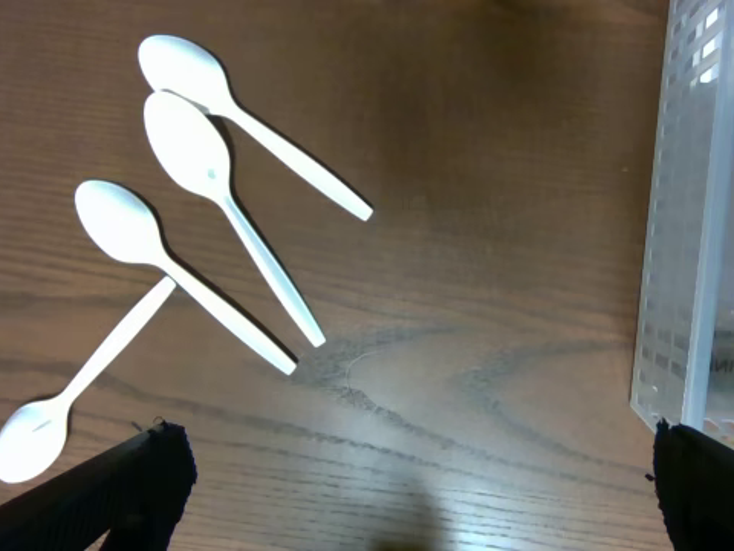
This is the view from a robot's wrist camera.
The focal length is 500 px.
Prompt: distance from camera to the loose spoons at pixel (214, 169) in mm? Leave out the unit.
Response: 295

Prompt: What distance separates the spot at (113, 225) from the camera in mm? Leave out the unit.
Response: 307

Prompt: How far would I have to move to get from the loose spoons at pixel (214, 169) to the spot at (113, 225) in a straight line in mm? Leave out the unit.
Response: 70

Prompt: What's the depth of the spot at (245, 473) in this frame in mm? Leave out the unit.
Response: 307

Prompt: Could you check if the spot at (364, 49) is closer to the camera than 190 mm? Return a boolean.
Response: false

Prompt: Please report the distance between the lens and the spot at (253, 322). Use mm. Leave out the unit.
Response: 302

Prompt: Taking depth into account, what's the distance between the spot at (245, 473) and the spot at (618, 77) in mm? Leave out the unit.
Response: 319

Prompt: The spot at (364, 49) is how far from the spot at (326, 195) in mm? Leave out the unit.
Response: 86

